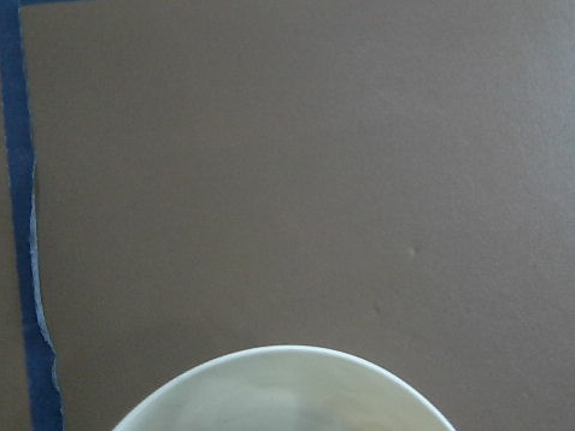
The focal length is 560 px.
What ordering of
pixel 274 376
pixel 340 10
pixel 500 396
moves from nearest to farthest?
pixel 274 376
pixel 500 396
pixel 340 10

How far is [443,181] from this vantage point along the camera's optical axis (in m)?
0.235

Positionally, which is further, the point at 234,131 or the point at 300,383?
the point at 234,131

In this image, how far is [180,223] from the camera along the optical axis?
0.214 m

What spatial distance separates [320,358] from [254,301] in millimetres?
51

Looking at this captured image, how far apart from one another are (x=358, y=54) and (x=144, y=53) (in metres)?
0.091

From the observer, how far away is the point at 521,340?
217 millimetres

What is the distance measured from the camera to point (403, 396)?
0.162 meters

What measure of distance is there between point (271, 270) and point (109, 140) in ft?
0.266

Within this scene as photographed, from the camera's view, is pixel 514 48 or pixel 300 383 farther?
pixel 514 48

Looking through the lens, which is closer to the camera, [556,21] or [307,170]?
[307,170]

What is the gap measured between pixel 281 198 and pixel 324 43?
0.076 m

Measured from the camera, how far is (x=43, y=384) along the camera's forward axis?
0.623 ft

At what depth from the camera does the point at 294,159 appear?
0.751 feet

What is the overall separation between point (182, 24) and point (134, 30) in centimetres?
2.0

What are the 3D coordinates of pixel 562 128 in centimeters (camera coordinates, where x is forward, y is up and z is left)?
(25.2, 4.0, -12.5)

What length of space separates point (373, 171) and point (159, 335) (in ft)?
0.348

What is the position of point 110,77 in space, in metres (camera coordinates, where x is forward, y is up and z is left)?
(0.230, 0.055, 0.071)

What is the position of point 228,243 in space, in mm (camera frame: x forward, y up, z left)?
(214, -11, 22)

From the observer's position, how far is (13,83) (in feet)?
0.735

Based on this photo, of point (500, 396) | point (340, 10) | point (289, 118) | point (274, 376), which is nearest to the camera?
point (274, 376)

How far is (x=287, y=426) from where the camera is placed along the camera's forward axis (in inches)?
7.29

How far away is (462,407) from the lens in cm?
20.5
